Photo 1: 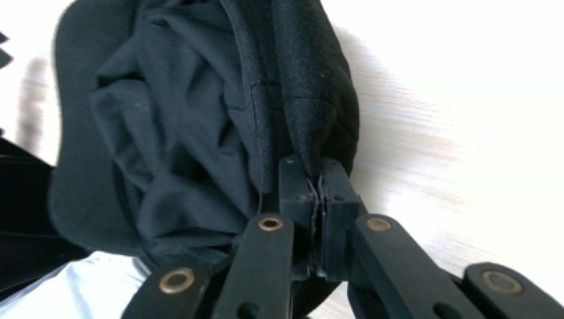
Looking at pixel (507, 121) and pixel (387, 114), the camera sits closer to pixel (507, 121).
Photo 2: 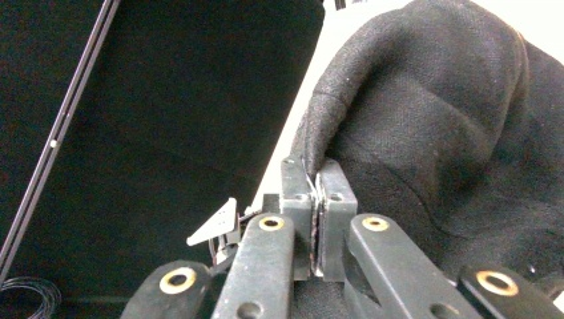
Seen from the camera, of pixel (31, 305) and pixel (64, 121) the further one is pixel (31, 305).
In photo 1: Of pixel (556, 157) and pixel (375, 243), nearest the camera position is pixel (375, 243).
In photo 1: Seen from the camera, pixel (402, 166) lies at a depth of 164 millimeters.
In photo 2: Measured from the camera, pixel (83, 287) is 1179 millimeters away.
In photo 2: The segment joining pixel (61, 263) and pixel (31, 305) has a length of 189 millimeters.
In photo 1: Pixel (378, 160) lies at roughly 170 millimeters from the camera.
